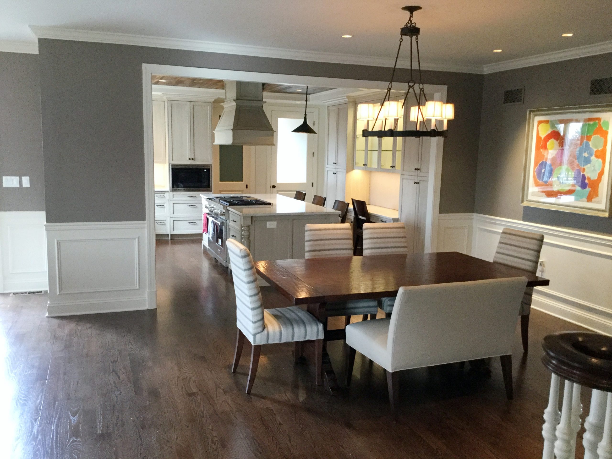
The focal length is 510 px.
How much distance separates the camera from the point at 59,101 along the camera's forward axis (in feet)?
14.8

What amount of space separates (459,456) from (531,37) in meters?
3.45

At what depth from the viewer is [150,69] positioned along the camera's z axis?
15.5 ft

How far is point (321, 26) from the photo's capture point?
4.12m

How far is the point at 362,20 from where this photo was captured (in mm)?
3914

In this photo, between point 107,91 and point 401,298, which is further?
point 107,91

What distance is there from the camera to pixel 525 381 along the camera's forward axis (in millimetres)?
3543

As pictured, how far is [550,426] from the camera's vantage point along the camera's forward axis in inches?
58.1

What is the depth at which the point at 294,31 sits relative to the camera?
4328mm

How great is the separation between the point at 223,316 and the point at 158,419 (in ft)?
6.21

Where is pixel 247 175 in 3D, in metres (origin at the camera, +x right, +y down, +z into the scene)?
(-1.10, -1.02, 9.62)

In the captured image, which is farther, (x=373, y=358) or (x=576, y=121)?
(x=576, y=121)

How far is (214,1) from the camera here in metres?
3.47

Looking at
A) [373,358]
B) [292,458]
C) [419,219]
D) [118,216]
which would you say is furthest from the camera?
[419,219]

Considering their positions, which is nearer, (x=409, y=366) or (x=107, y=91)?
(x=409, y=366)

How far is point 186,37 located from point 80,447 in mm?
3496

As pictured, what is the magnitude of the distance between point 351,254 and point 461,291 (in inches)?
64.8

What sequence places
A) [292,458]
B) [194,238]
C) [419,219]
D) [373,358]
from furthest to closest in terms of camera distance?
[194,238], [419,219], [373,358], [292,458]

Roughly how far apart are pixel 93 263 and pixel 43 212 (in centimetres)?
116

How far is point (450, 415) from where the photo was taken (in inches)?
121

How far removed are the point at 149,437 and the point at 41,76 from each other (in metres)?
3.28

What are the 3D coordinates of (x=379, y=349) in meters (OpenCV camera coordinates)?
(0.43, 0.70, 2.99)

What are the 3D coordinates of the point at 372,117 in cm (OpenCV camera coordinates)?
(48, -81, 370)
